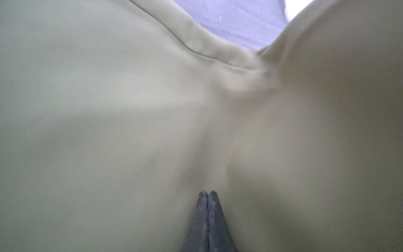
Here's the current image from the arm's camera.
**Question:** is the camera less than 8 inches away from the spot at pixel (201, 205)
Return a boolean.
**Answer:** True

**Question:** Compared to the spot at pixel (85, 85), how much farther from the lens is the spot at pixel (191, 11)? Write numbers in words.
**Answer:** Two inches.

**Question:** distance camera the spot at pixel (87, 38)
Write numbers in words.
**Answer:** Three inches.

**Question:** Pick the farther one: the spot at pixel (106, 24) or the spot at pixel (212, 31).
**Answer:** The spot at pixel (212, 31).

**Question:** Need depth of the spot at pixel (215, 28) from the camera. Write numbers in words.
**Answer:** Six inches.

